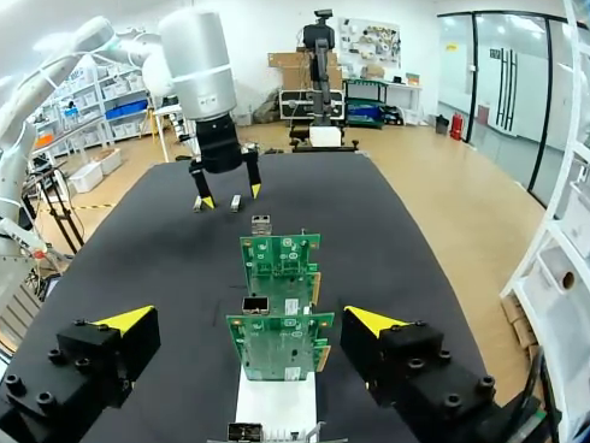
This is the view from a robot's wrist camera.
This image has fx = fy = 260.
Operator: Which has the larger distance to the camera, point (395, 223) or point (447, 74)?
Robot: Point (447, 74)
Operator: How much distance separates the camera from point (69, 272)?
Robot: Approximately 13.0 in
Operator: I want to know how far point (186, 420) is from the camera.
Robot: Approximately 7.2 in
